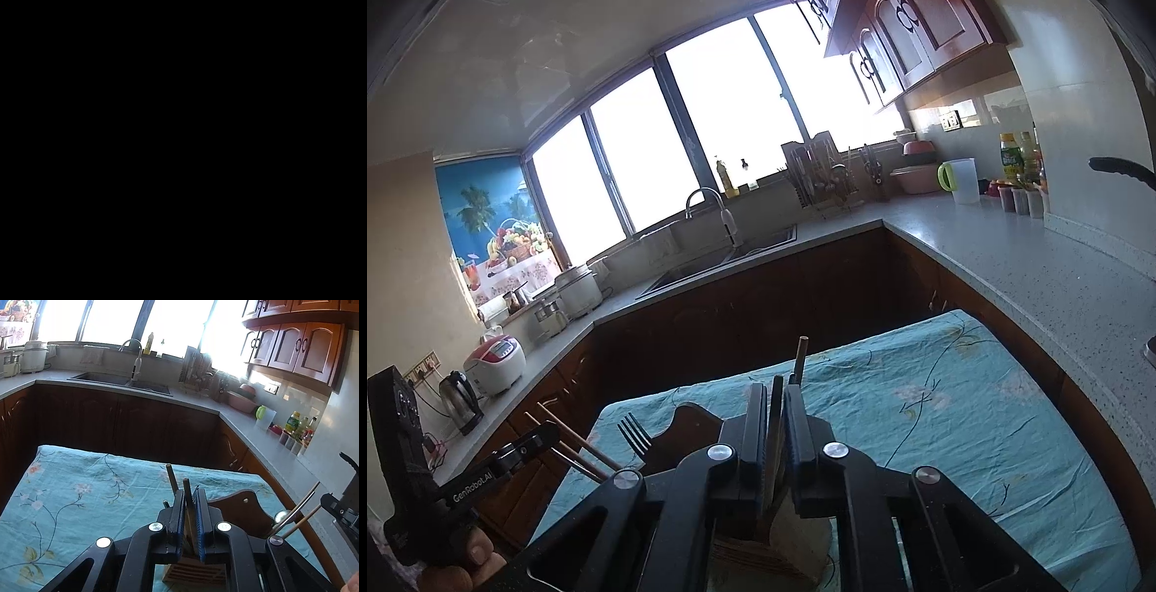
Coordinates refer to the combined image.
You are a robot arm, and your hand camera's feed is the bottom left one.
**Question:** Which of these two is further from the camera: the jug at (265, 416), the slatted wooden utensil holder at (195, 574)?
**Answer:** the jug

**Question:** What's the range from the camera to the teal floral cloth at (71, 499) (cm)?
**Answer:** approx. 30.4 cm

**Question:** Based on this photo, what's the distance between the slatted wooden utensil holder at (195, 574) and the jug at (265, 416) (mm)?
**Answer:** approx. 1175 mm

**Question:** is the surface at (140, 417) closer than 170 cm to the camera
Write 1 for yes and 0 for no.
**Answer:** 1

